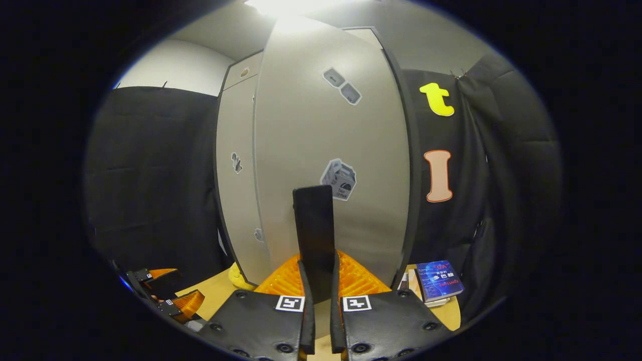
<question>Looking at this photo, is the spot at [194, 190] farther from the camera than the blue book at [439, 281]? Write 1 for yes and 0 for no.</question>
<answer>1</answer>
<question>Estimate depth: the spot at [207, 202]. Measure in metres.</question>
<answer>Approximately 0.397 m</answer>
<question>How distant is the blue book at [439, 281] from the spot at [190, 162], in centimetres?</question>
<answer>Approximately 62.8 cm</answer>
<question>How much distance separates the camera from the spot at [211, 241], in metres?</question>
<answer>Approximately 0.405 m</answer>
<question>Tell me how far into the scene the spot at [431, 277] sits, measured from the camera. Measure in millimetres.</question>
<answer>Approximately 116 mm</answer>
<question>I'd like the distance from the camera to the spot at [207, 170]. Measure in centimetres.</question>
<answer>Approximately 39.7 cm</answer>
